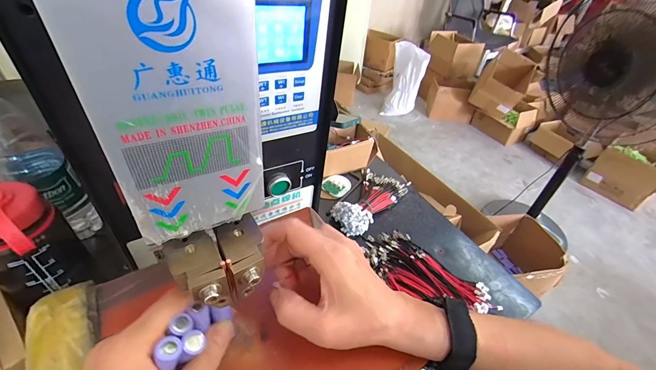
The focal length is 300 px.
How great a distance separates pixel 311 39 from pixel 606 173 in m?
2.51

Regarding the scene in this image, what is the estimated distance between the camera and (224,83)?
0.13 meters

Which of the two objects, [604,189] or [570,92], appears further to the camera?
[604,189]

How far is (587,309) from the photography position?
4.380 ft

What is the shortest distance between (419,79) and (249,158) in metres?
2.81

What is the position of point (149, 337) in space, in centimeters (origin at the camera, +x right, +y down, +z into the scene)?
(-10.2, 8.8, 17.6)

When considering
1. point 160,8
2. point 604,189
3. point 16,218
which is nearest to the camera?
point 160,8

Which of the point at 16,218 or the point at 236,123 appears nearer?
the point at 236,123

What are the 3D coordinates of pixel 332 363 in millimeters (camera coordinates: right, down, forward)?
(4, 138, 231)

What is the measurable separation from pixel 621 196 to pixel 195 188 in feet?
9.39

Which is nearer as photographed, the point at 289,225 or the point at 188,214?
the point at 188,214

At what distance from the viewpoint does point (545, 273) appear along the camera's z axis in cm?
113.2

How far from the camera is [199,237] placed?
195 mm

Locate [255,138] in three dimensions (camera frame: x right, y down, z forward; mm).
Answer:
(-38, -24, 160)

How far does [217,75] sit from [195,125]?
25 mm

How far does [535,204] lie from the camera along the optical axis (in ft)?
5.96

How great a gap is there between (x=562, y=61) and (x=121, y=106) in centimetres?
160.9

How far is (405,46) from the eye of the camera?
2577 mm

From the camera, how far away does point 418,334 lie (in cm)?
22.3

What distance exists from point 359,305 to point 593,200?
255.6 centimetres

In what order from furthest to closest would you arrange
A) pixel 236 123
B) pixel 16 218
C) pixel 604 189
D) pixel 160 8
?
1. pixel 604 189
2. pixel 16 218
3. pixel 236 123
4. pixel 160 8

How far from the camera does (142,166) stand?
0.14 metres

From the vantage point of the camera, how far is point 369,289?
22.0 centimetres
